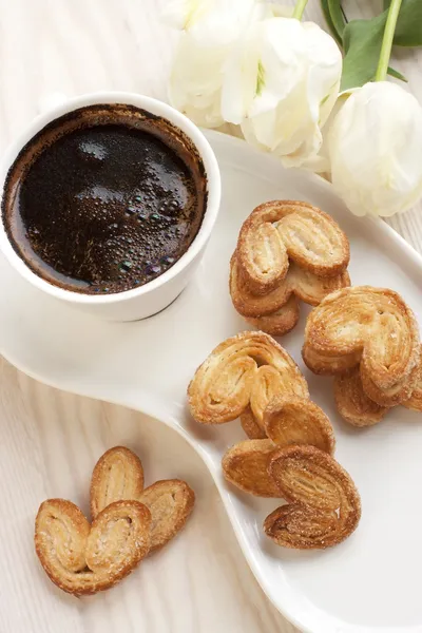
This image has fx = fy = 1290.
Does the green leaf at <363, 52> have a width larger than 0.02 meters?
yes

how far apart the green leaf at <363, 52> and the white tulip flower at <283, 88>
Report lengths in m. Digits only.
0.101

Depth to the white tulip flower at <283, 88>, please. Report lengths in m. Digits only.
0.687

I'm about to grab the white tulip flower at <283, 88>. How wide is it in m? Digits only.
0.062

